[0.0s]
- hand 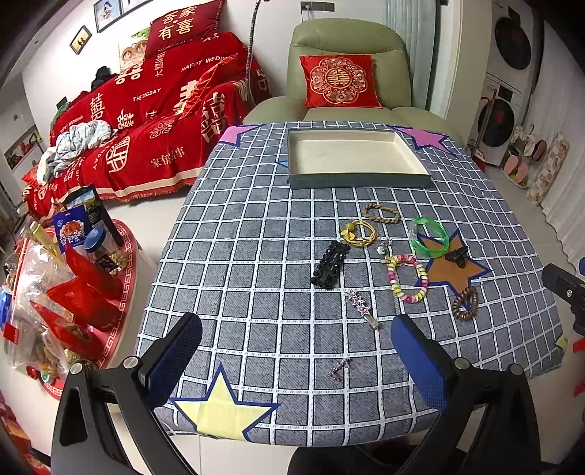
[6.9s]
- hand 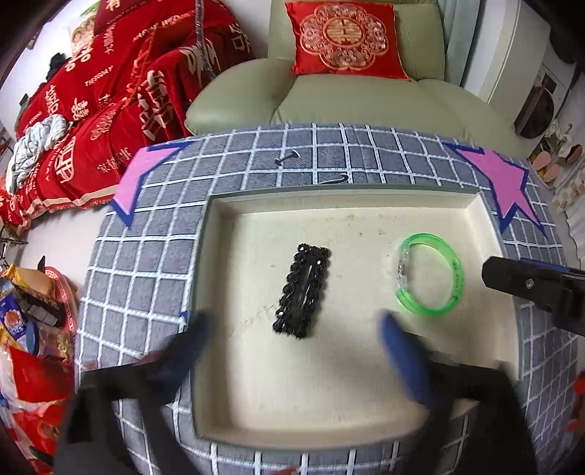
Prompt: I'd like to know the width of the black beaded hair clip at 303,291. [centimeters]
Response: 3 centimeters

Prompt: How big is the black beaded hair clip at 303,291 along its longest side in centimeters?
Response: 8 centimeters

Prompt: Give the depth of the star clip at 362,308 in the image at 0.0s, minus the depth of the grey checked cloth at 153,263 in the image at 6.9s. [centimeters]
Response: 5 centimeters

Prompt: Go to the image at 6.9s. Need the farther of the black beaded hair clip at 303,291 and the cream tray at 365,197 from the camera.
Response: The cream tray

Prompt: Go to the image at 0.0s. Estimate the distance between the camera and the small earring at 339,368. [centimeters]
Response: 23 centimeters

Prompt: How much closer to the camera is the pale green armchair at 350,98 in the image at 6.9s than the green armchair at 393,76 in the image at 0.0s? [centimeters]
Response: 48 centimeters

